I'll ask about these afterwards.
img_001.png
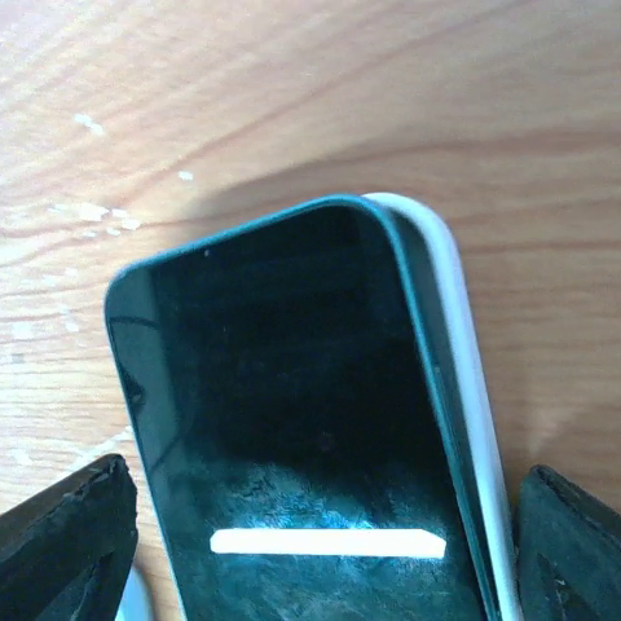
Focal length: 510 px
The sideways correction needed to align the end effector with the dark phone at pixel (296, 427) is 0.6 cm left.
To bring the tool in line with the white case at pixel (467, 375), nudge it right.
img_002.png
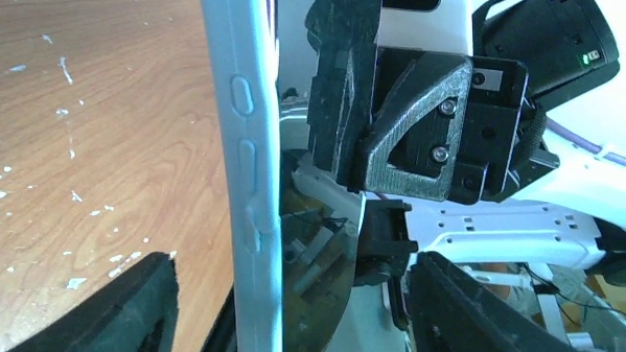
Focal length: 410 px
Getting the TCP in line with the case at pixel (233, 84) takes 1.0 cm left and 5.1 cm up.
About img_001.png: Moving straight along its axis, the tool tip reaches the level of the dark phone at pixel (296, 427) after 0.5 cm.
